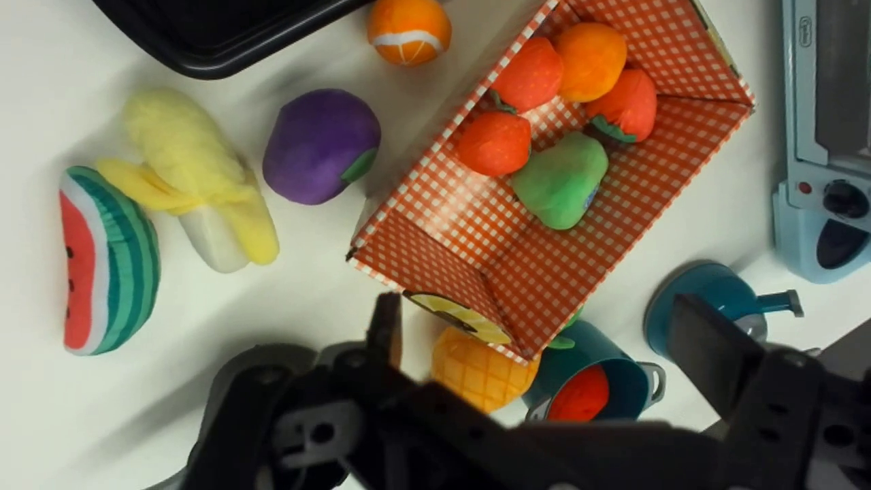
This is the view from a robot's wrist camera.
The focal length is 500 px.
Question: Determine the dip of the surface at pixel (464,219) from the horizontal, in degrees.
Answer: 3

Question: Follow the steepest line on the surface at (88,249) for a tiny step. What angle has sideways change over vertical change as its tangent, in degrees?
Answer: 59

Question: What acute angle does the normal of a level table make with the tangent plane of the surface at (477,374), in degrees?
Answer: 51

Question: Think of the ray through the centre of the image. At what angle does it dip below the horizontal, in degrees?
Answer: 59

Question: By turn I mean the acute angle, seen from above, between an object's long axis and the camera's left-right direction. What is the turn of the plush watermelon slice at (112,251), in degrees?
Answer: 77

